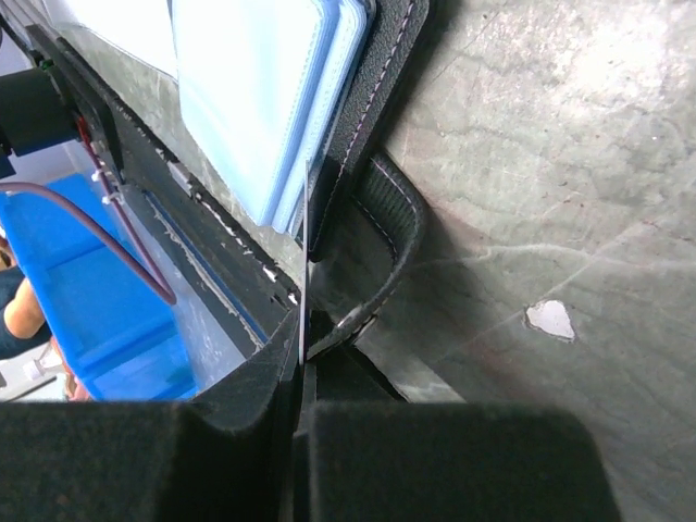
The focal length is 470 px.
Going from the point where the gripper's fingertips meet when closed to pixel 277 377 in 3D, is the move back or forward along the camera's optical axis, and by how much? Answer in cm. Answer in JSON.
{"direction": "back", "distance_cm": 6.1}

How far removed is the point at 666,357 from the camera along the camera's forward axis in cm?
7.9

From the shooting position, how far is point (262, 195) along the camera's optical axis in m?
0.147

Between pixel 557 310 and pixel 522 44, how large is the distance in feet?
0.160

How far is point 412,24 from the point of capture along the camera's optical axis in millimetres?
86

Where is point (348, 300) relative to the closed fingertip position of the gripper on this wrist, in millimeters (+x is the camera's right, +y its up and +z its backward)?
(12, 5, -9)

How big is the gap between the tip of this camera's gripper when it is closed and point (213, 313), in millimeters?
204

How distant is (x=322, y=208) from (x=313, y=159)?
0.014m

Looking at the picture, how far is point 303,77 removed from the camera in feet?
0.341

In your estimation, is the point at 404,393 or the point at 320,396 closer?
the point at 320,396

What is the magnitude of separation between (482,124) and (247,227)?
14.4 centimetres

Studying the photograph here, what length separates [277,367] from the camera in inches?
3.73

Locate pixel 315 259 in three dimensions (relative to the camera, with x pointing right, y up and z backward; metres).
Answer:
(-0.011, 0.001, -0.159)

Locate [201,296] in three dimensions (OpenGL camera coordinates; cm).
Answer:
(-10.8, -2.6, -34.2)

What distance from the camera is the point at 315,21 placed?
0.094 meters

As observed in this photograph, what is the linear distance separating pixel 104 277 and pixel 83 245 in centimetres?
5.9

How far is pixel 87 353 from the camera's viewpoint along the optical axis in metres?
0.470

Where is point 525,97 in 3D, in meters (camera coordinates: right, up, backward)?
(0.029, 0.027, -0.078)

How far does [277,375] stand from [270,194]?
2.68 inches

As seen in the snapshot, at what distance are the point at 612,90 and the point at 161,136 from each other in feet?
0.802

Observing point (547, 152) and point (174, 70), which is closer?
point (547, 152)

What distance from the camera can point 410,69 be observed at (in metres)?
0.094

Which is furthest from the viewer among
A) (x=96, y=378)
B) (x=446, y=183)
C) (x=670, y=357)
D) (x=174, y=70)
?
(x=96, y=378)

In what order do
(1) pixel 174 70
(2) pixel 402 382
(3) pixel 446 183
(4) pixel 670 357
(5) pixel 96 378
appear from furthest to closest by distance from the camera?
(5) pixel 96 378, (1) pixel 174 70, (2) pixel 402 382, (3) pixel 446 183, (4) pixel 670 357

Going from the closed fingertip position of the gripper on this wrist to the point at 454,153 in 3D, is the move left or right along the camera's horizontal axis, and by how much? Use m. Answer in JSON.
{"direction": "right", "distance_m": 0.034}

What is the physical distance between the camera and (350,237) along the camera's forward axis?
0.456 ft

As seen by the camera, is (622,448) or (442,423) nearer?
(442,423)
